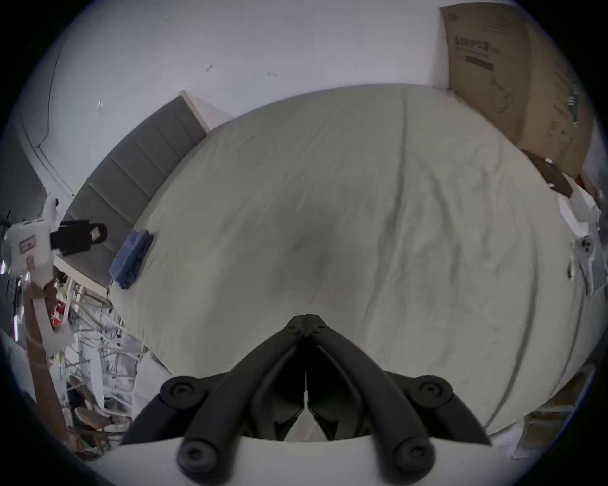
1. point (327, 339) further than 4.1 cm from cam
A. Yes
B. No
A.
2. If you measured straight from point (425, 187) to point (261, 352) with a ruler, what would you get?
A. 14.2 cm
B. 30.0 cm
B.
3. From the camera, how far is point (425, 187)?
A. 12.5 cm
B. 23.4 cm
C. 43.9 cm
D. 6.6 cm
B.
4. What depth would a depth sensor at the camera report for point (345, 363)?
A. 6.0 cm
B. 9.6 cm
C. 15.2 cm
A.
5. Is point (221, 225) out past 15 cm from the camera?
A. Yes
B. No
A.
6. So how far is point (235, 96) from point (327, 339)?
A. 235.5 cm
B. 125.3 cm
B.
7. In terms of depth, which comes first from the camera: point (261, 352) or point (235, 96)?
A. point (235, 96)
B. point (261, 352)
B.
